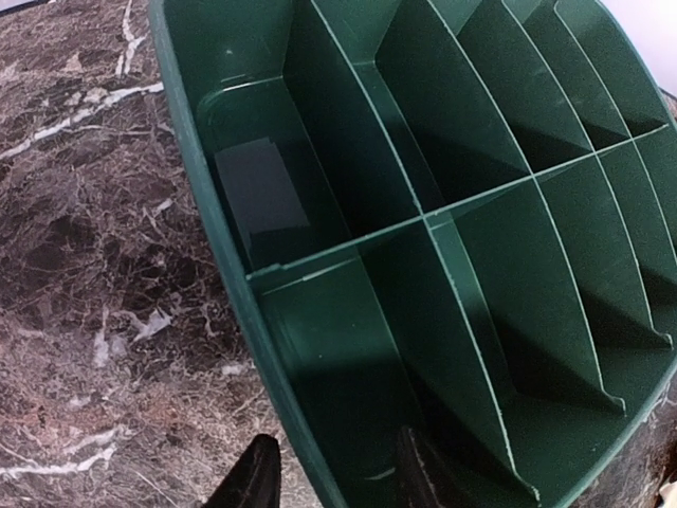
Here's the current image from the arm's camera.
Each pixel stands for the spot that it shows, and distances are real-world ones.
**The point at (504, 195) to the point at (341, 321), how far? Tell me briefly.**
About 9.5 cm apart.

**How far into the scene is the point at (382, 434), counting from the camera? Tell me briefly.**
Close to 16.2 cm.

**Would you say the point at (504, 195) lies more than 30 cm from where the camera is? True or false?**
false

